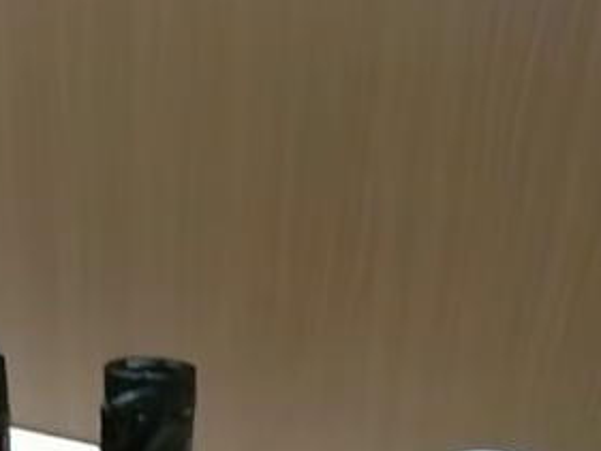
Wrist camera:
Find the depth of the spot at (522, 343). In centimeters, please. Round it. The spot at (522, 343) sits about 55 cm away.
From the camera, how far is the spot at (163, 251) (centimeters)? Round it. The camera is 59 cm from the spot at (163, 251).
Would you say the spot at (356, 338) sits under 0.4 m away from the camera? no
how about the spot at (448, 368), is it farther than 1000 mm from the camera no
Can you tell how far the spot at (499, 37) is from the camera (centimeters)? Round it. It's roughly 50 cm from the lens.
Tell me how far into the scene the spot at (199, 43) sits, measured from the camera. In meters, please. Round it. That's 0.54 m.
